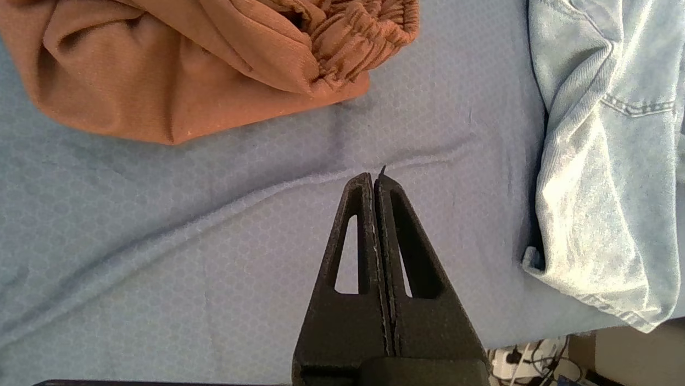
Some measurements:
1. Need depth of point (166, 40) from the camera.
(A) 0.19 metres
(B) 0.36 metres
(A)
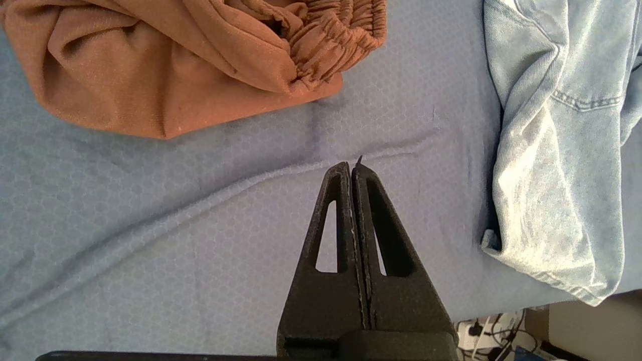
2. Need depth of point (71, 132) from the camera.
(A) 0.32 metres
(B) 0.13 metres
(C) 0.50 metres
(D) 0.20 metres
(D)
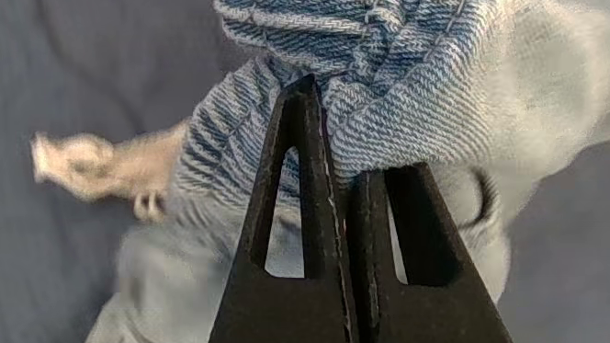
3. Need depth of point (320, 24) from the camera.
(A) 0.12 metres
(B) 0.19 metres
(A)
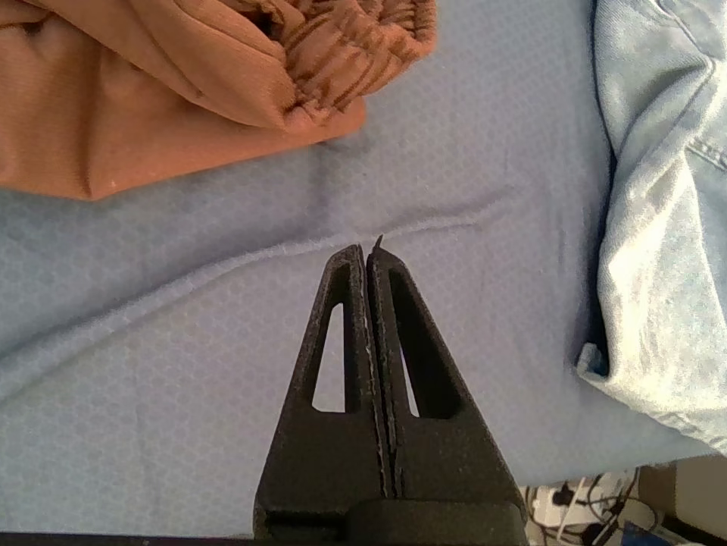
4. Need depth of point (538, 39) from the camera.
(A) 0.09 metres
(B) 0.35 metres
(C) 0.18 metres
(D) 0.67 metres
(B)
